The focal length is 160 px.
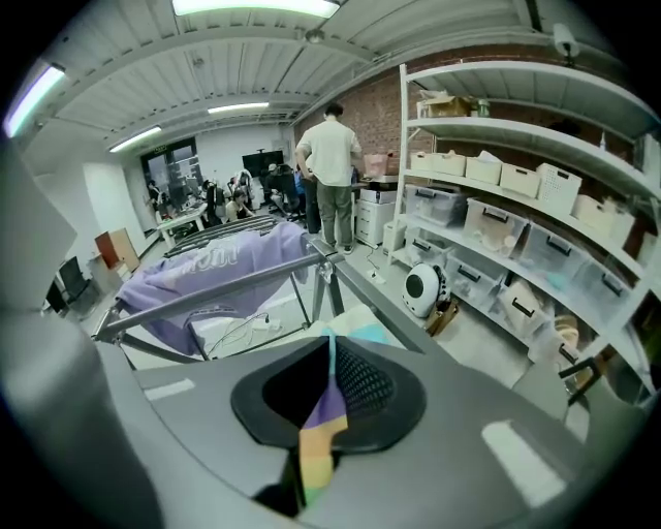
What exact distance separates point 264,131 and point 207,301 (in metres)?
5.600

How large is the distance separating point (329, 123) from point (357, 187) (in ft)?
3.812

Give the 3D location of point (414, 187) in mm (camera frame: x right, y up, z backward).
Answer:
(668, 594, -1126)

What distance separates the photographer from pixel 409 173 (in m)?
1.173

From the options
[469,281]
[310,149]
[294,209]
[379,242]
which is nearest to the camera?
[469,281]

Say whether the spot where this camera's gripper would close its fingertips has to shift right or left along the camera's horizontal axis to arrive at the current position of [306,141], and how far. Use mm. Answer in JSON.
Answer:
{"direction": "left", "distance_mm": 269}

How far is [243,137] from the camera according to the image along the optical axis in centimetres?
352.9

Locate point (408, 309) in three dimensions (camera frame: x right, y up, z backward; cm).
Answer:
(63.1, -41.2, -120.0)

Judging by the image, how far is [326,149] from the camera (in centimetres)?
138.9

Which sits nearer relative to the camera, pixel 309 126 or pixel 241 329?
pixel 241 329

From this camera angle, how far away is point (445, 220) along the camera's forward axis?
3.507ft

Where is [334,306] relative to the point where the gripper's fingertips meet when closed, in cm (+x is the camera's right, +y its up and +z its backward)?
(0.9, -3.2, -17.6)

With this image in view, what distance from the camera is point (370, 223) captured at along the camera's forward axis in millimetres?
1996

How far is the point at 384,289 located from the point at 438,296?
0.502m

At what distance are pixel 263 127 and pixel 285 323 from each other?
5.391 metres

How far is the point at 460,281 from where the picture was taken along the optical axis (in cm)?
101.6

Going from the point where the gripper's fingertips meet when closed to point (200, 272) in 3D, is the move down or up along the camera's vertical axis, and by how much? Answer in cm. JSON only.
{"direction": "up", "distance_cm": 2.8}

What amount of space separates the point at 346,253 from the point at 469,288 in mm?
1394

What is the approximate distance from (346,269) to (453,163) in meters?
1.232

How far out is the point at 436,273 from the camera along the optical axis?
100.4 cm

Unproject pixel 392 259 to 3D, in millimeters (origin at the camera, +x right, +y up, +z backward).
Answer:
(696, 4, -1741)

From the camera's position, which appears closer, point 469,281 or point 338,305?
point 338,305

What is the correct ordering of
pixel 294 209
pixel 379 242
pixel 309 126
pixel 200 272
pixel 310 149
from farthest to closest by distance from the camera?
1. pixel 309 126
2. pixel 294 209
3. pixel 379 242
4. pixel 310 149
5. pixel 200 272

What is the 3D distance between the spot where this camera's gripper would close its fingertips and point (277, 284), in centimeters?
28.3

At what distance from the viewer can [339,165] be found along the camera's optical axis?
1473 millimetres

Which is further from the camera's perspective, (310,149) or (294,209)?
(294,209)

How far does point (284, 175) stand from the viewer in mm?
2332
